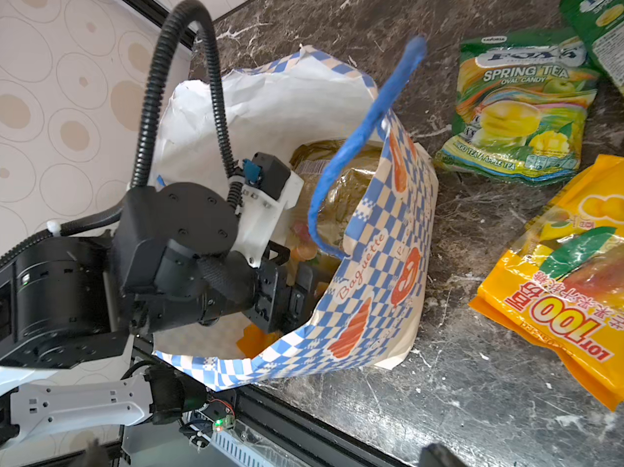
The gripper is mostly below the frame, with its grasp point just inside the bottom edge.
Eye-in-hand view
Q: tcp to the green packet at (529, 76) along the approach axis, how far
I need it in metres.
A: About 0.310 metres.
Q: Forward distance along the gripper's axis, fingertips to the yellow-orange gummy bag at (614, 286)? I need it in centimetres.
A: About 16.9 centimetres.
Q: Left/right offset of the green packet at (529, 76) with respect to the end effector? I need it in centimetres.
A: Right by 26.3 centimetres.
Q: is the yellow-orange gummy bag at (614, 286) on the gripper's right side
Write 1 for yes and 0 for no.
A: 1
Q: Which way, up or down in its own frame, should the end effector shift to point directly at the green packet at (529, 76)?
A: Up.
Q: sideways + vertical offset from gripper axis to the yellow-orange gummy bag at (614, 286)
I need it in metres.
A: Right by 0.281 metres and down by 0.040 metres.
